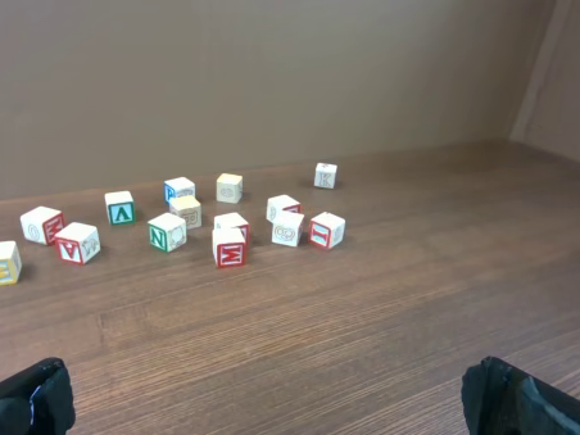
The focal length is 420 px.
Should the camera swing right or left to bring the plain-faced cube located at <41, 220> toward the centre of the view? Left.
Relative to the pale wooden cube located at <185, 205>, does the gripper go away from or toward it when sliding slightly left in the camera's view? Toward.
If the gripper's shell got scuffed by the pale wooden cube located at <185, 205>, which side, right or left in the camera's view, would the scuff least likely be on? Right.
